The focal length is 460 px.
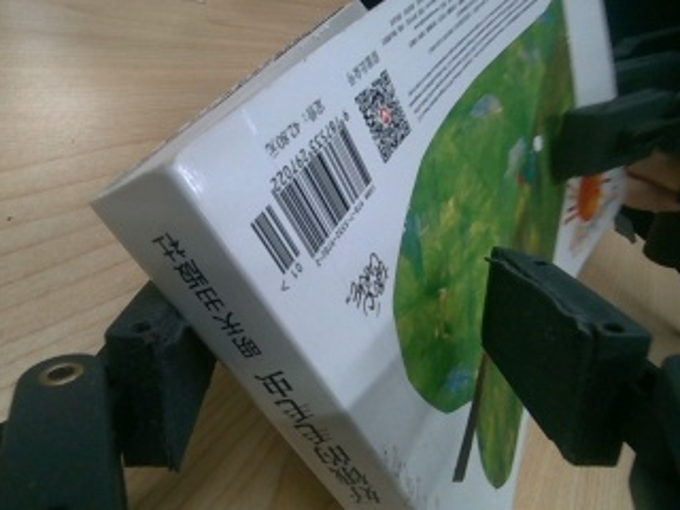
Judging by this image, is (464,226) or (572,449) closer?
(572,449)

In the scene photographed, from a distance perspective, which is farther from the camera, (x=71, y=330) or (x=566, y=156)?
(x=566, y=156)

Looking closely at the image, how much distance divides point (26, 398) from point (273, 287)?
35mm

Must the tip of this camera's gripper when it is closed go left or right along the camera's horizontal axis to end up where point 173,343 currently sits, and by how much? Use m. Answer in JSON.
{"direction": "left", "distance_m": 0.027}

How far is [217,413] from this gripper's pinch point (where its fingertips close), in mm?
54

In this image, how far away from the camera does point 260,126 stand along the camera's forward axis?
6.6 centimetres

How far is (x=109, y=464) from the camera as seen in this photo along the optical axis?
4.7 cm

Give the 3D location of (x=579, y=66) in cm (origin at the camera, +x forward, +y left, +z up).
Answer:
(17.0, -8.5, 6.7)

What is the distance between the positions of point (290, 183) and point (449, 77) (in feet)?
0.223

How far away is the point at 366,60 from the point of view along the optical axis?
0.082 meters

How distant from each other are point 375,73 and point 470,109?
1.83 inches

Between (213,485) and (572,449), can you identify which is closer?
(572,449)

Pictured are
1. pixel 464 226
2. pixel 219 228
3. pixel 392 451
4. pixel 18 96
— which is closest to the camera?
pixel 219 228

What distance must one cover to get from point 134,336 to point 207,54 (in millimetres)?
236

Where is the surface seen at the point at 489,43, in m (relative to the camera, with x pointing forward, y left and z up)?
(0.129, -0.041, 0.058)

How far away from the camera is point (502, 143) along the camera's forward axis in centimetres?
13.5

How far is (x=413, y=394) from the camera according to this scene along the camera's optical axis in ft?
0.347

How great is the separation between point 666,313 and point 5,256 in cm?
41.9

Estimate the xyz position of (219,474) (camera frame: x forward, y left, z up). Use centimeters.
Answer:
(11.6, 3.1, -5.7)

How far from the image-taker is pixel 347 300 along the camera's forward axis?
9.2cm

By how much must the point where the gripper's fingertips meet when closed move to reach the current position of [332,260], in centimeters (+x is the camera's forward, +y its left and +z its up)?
(-2.4, 0.4, 0.5)

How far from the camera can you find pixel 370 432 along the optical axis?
0.310 ft

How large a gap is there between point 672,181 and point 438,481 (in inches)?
7.01

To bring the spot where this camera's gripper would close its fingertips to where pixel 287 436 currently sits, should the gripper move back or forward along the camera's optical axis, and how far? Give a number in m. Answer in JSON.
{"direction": "back", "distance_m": 0.029}

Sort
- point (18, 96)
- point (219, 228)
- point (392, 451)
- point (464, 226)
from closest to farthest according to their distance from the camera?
point (219, 228) → point (392, 451) → point (464, 226) → point (18, 96)

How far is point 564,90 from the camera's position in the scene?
16.2 cm

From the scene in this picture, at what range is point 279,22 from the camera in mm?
355
